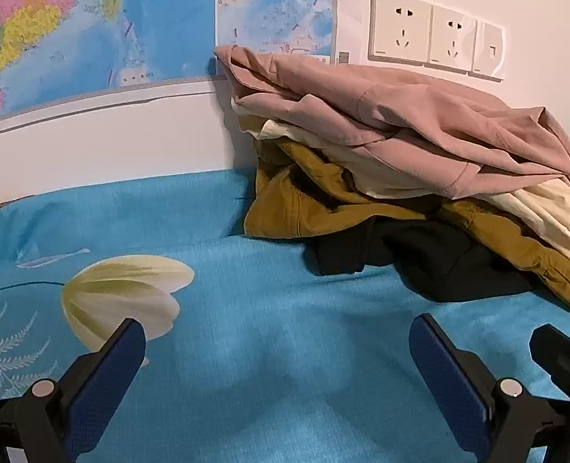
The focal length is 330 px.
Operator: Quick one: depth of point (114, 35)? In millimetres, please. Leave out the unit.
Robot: 266
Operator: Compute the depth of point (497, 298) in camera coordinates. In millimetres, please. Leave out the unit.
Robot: 261
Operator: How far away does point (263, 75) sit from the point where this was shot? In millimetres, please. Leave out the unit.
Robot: 276
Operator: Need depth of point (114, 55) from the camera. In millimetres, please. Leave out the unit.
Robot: 280
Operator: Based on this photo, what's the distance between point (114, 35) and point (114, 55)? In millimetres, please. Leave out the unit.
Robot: 23
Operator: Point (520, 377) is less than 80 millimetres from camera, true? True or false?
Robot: false
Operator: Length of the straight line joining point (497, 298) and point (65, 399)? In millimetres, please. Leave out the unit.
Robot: 327
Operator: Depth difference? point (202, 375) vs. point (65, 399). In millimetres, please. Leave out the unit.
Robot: 144
